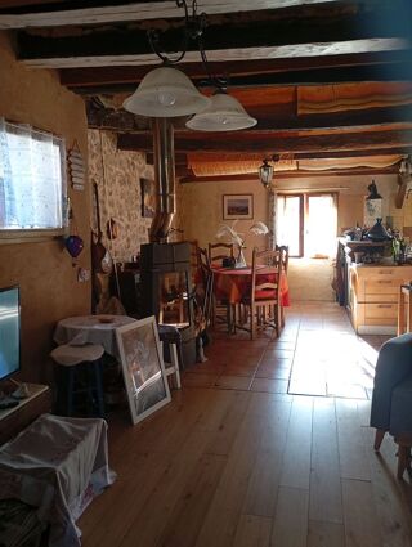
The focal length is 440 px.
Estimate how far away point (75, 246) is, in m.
3.596
